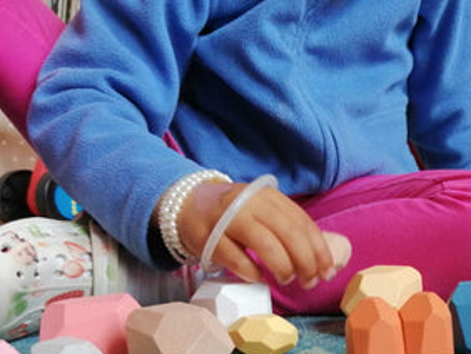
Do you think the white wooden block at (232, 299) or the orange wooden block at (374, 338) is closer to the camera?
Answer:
orange wooden block
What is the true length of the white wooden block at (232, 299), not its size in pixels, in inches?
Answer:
2.0
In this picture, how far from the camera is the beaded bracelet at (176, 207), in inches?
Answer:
27.4
